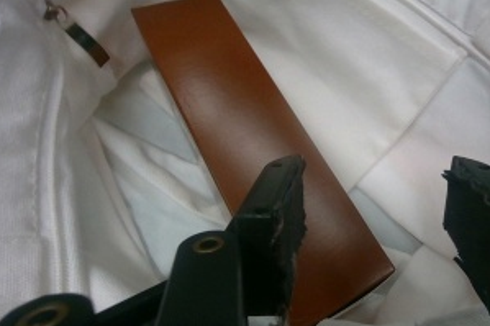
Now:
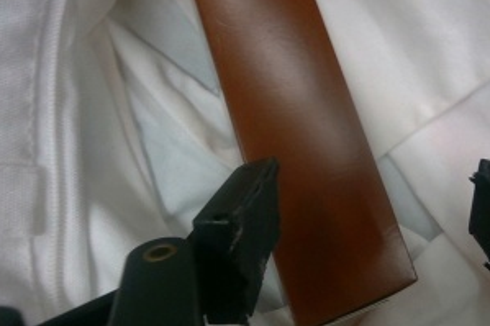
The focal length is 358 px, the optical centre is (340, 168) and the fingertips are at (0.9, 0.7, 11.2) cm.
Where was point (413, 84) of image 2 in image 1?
[365, 123]
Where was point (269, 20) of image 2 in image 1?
[228, 86]
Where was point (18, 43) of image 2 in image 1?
[23, 136]
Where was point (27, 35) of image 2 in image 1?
[29, 129]
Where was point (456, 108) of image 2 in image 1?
[406, 135]
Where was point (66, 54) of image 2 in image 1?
[62, 143]
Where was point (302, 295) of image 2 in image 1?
[297, 301]
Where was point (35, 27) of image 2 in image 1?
[36, 122]
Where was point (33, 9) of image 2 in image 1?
[34, 109]
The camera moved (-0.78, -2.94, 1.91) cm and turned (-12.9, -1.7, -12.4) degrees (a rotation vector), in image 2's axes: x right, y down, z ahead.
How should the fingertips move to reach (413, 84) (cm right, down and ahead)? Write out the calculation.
Match in image 1: (365, 123)
Lens distortion: small
Corrected for the turn = (365, 123) rotated by (12.9, 1.7, 12.4) degrees = (396, 46)
Parallax in y = 46 − 84 = -38 px
Pixels from centre = 46 − 168 = -122 px
Depth = (focal length × move down − pixels from centre × move ahead) / parallax = (358 × (-2.94) − (-122) × 1.91) / (-38) = (-1052.52 − (-233.02)) / (-38) = -819.5 / (-38) = 21.6 cm
Right of the camera = (x − centre x) × depth / focal length = (413 − 340) × 21.6 / 358 = 4.4 cm
Down from the camera = (y − centre y) × depth / focal length = (84 − 168) × 21.6 / 358 = -5.1 cm
From the fingertips = (right, down, depth) − fingertips = (4.4, -5.1, 21.6) − (0.9, 0.7, 11.2) = (3.5, -5.8, 10.4) cm
Would the fingertips close on that exact spot? no
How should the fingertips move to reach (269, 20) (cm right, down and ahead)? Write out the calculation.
Match in image 1: (228, 86)
Lens distortion: small
Corrected for the turn = (228, 86) rotated by (12.9, 1.7, 12.4) degrees = (261, -27)
Parallax in y = -27 − 20 = -47 px
Pixels from centre = -27 − 168 = -195 px
Depth = (focal length × move down − pixels from centre × move ahead) / parallax = (358 × (-2.94) − (-195) × 1.91) / (-47) = (-1052.52 − (-372.45)) / (-47) = -680.07 / (-47) = 14.5 cm
Right of the camera = (x − centre x) × depth / focal length = (269 − 340) × 14.5 / 358 = -2.9 cm
Down from the camera = (y − centre y) × depth / focal length = (20 − 168) × 14.5 / 358 = -6.0 cm
From the fingertips = (right, down, depth) − fingertips = (-2.9, -6.0, 14.5) − (0.9, 0.7, 11.2) = (-3.8, -6.7, 3.3) cm
Would the fingertips close on that exact spot? no
